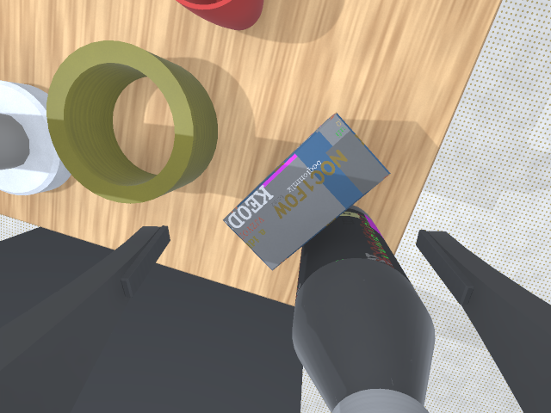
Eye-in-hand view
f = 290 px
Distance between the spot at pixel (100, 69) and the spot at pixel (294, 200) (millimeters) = 155
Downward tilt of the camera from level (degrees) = 73
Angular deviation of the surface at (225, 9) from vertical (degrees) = 3
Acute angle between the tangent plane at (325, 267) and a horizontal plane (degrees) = 89
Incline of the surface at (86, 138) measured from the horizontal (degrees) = 90
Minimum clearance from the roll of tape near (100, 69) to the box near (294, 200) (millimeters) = 42
